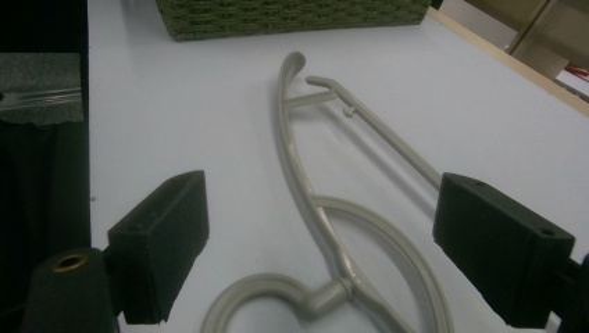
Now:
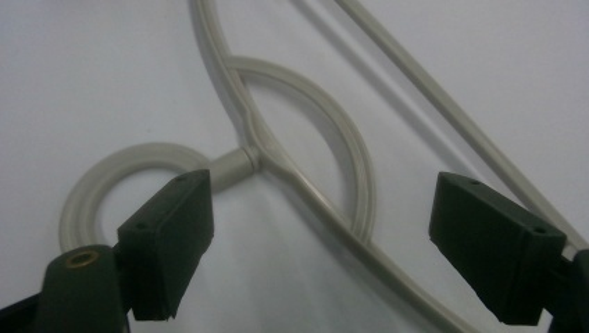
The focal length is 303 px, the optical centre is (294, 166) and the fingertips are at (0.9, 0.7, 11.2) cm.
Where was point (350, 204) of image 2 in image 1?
[429, 330]
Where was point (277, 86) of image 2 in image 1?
[354, 220]
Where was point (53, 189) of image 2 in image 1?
[191, 311]
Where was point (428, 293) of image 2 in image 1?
out of view
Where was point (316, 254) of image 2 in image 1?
out of view
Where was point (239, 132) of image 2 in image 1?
[330, 263]
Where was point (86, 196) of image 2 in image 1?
[218, 319]
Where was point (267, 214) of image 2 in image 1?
out of view
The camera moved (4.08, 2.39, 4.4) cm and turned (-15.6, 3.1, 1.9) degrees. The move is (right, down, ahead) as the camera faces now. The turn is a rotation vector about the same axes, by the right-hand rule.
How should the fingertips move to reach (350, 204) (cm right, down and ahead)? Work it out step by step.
Same point in image 1: (429, 330)
Lens distortion: small
Corrected for the turn = (429, 330) rotated by (15.6, -3.1, -1.9) degrees = (401, 229)
Disparity in x = 401 - 350 = 51 px
Pixels from centre = 401 - 294 = 107 px
Depth = (focal length * move right - pixels from centre * move ahead) / disparity = (303 * 4.08 - 107 * 4.4) / 51 = (1236.24 - 470.8) / 51 = 765.44 / 51 = 15.0 cm
Right of the camera = (x - centre x) * depth / focal length = (350 - 294) * 15.0 / 303 = 2.8 cm
Down from the camera = (y - centre y) * depth / focal length = (204 - 166) * 15.0 / 303 = 1.9 cm
Offset = (right, down, depth) - fingertips = (2.8, 1.9, 15.0) - (0.9, 0.7, 11.2) = (1.9, 1.2, 3.8) cm
Between the fingers? no
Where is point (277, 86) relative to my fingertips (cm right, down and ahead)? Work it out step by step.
Same point in image 1: (354, 220)
Lens distortion: small
Corrected for the turn = (354, 220) rotated by (15.6, -3.1, -1.9) degrees = (337, 135)
Disparity in x = 337 - 277 = 60 px
Pixels from centre = 337 - 294 = 43 px
Depth = (focal length * move right - pixels from centre * move ahead) / disparity = (303 * 4.08 - 43 * 4.4) / 60 = (1236.24 - 189.2) / 60 = 1047.04 / 60 = 17.5 cm
Right of the camera = (x - centre x) * depth / focal length = (277 - 294) * 17.5 / 303 = -1.0 cm
Down from the camera = (y - centre y) * depth / focal length = (86 - 166) * 17.5 / 303 = -4.6 cm
Offset = (right, down, depth) - fingertips = (-1.0, -4.6, 17.5) - (0.9, 0.7, 11.2) = (-1.9, -5.3, 6.3) cm
Between the fingers? no
